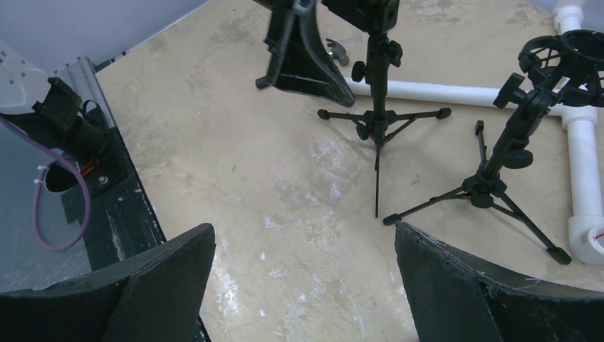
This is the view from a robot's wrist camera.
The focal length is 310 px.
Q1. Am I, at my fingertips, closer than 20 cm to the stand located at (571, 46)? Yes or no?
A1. no

